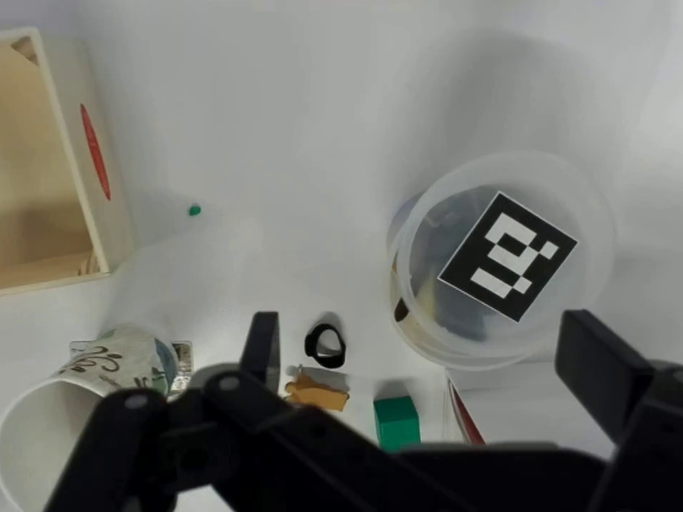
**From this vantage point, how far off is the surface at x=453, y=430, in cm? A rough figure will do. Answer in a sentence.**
The depth of the surface at x=453, y=430 is 39 centimetres.

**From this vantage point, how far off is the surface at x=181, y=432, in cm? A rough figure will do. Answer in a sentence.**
The depth of the surface at x=181, y=432 is 11 centimetres.

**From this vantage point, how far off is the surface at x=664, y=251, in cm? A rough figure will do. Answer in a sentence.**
The depth of the surface at x=664, y=251 is 39 centimetres.

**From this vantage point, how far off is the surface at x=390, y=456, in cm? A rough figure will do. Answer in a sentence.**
The depth of the surface at x=390, y=456 is 9 centimetres.

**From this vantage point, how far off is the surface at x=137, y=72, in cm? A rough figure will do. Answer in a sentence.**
The depth of the surface at x=137, y=72 is 32 centimetres.

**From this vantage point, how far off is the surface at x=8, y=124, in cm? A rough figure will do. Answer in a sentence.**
The depth of the surface at x=8, y=124 is 32 centimetres.

